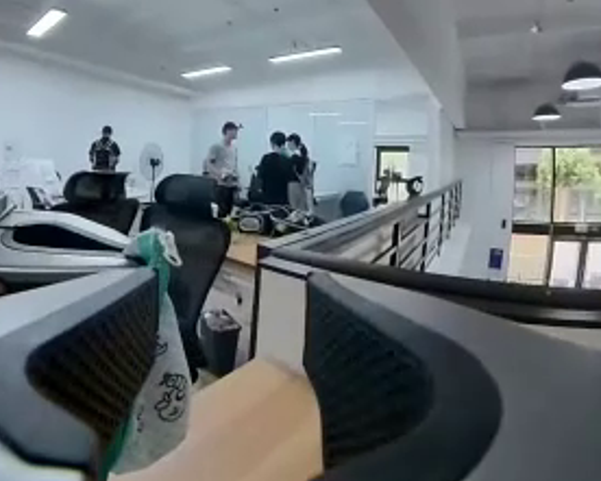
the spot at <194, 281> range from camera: 1.316 metres
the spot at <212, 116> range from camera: 6.178 metres
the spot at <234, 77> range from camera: 5.930 metres
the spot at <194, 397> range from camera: 0.705 metres
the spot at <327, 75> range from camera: 5.376 metres
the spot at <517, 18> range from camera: 3.899 metres
